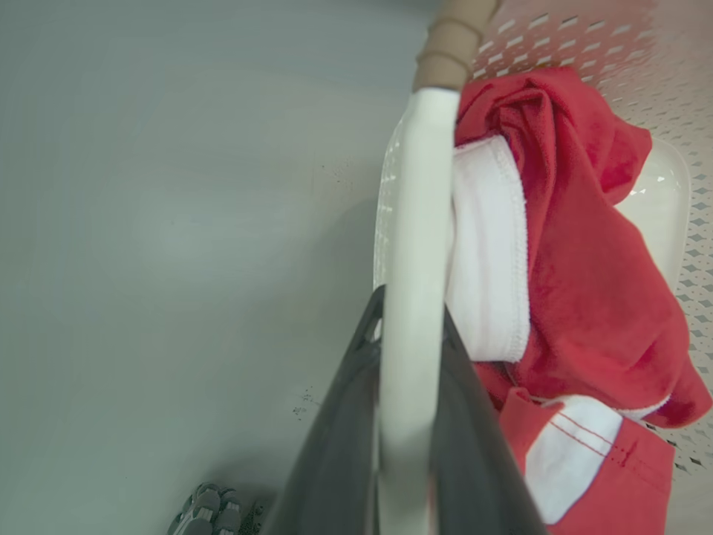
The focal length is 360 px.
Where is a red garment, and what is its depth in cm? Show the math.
Pixel: (608, 340)
Opposite edges: (522, 73), (598, 399)
Size in the image = √((598 - 522)² + (399 - 73)²) = 335 px
Real size ≈ 12.4 cm
Depth = focal length · real size / size in the image = 360 · 12.4 / 335 = 13.3 cm
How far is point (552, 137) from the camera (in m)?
0.13
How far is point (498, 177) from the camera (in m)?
0.13
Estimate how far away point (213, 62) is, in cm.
31.9
